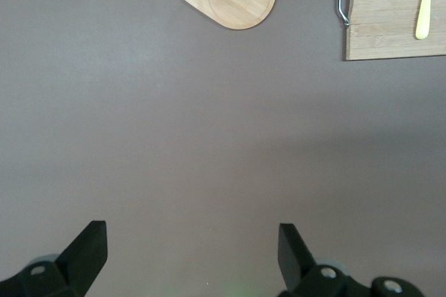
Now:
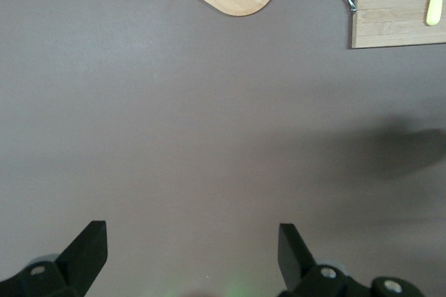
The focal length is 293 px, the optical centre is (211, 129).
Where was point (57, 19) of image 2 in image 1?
[66, 31]
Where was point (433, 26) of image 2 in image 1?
[422, 39]
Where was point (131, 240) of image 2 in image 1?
[132, 247]
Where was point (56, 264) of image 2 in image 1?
on the gripper
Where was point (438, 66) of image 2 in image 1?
[429, 78]
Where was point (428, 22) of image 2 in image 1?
[417, 36]
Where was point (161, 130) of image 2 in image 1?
[163, 138]
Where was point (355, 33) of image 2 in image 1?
[349, 46]
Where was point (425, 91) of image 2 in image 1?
[416, 101]
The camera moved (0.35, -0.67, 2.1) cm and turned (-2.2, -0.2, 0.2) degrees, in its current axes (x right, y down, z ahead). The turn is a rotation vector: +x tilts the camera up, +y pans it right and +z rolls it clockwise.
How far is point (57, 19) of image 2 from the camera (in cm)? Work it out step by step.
Match in image 1: (66, 31)
Lens distortion: small
Without the rotation = (66, 31) rotated by (2.2, 0.2, -0.2) degrees = (65, 19)
Parallax in x = 65 − 57 = 8 px, too small to triangulate
Depth ≈ 54.9 cm
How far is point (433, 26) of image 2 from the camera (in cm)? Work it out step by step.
Match in image 1: (422, 39)
Lens distortion: small
Without the rotation = (422, 39) rotated by (2.2, 0.2, -0.2) degrees = (426, 26)
Parallax in x = 426 − 433 = -7 px, too small to triangulate
Depth ≈ 51.6 cm
